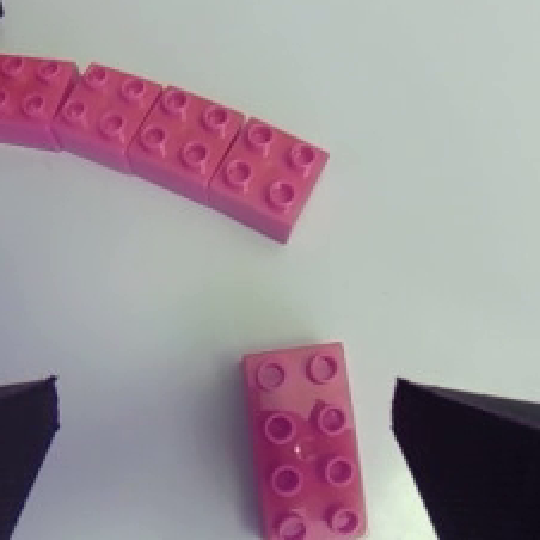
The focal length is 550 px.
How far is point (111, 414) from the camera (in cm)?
17.5
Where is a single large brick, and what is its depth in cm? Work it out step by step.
Pixel: (314, 445)
Opposite edges: (251, 455), (358, 440)
Span in the image = √((358 - 251)² + (455 - 440)²) = 108 px
Actual span ≈ 3.2 cm
Distance = focal length · actual span / span in the image = 550 · 3.2 / 108 = 16.3 cm
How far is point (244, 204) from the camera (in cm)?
17.7
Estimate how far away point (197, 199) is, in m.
0.194
